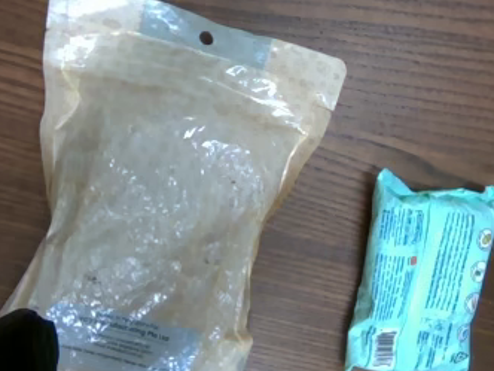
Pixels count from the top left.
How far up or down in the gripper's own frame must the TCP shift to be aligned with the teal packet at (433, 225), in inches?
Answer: 3.1 inches down
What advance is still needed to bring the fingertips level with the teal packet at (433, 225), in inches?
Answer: 6.4 inches
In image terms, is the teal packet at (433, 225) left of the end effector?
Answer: nope
